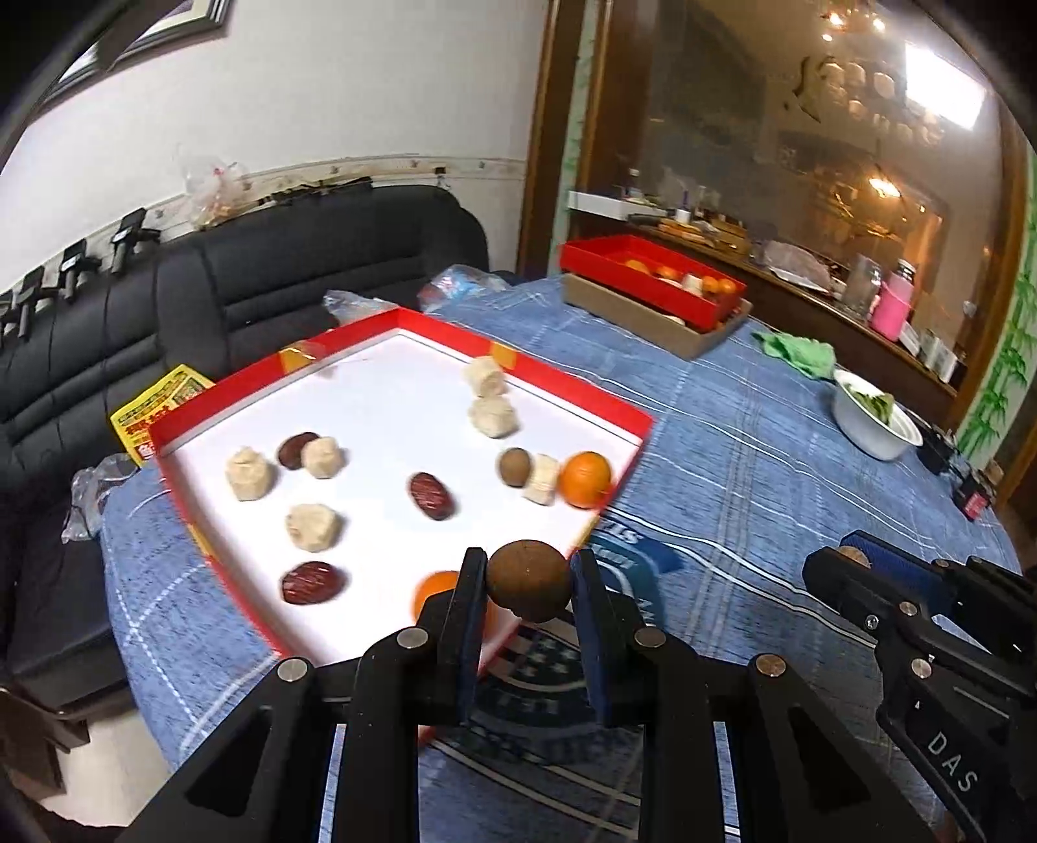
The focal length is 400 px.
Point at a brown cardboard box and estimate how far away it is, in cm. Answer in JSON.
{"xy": [653, 326], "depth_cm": 44.2}
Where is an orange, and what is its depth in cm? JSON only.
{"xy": [584, 481], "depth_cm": 22.0}
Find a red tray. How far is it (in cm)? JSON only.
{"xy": [599, 259], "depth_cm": 47.1}
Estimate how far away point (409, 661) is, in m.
0.070
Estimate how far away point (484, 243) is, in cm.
126.3
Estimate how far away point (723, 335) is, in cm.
49.1
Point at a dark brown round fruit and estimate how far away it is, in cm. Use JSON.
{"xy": [527, 574], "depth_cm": 10.6}
